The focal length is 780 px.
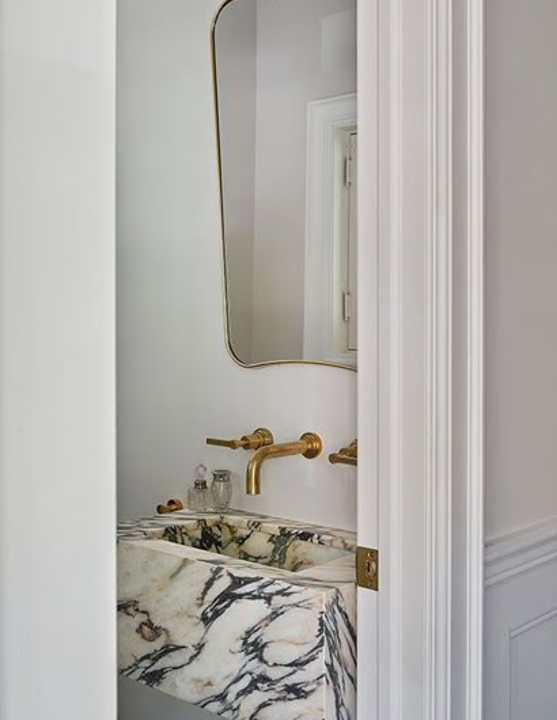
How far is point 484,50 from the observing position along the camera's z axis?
125 cm

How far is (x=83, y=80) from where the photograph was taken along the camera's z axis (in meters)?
0.32

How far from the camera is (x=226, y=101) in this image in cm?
195

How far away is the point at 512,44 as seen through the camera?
4.40 ft

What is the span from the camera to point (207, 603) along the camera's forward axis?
4.70 ft

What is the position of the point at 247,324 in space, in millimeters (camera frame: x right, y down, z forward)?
(-76, -89, 1927)

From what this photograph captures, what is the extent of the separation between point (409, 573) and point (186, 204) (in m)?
1.22

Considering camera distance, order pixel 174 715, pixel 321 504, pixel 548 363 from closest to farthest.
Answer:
pixel 548 363, pixel 321 504, pixel 174 715

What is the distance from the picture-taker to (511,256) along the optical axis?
53.1 inches

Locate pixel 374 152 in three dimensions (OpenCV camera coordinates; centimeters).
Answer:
(16, -34, 126)

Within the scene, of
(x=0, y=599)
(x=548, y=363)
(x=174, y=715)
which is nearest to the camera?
(x=0, y=599)

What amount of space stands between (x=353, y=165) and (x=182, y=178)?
0.59 m

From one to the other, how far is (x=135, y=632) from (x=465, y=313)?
0.89m

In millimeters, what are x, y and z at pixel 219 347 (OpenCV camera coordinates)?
(-151, -33, 1990)

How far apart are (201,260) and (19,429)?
1.77 m

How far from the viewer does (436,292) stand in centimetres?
119

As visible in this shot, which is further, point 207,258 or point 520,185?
point 207,258

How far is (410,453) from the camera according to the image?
3.98 feet

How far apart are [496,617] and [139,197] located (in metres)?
1.42

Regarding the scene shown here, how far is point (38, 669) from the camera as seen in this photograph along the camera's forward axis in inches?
12.4

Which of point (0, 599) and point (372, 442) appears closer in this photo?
point (0, 599)

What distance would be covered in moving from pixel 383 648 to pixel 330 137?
1059 mm

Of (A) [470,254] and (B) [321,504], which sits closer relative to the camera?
(A) [470,254]
